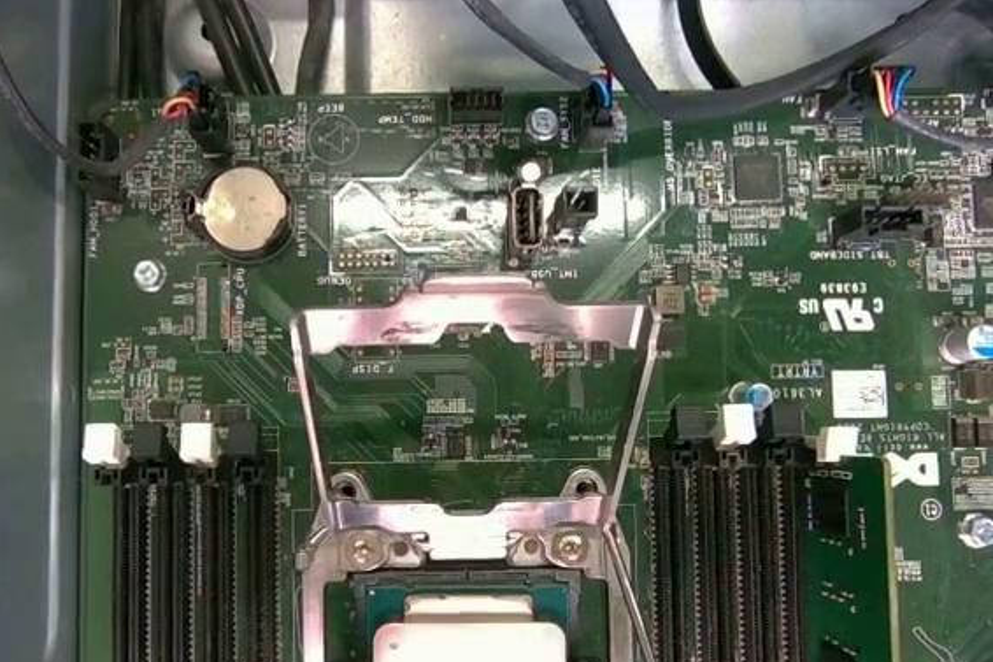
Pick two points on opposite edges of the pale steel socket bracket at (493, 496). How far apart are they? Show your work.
Real size ≈ 6.8 cm
Endpoints: (319, 502), (619, 492)
Apparent size = sqrt((619 - 319)^2 + (502 - 492)^2) = 300 px
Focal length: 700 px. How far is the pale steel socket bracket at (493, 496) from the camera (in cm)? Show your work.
Depth = focal length * real size / apparent size = 700 * 6.8 / 300 = 15.9 cm
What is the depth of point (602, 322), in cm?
16.4
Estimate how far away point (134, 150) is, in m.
0.152
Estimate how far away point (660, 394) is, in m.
0.164
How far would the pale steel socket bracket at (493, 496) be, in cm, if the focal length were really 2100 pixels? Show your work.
Depth = focal length * real size / apparent size = 2100 * 6.8 / 300 = 47.6 cm
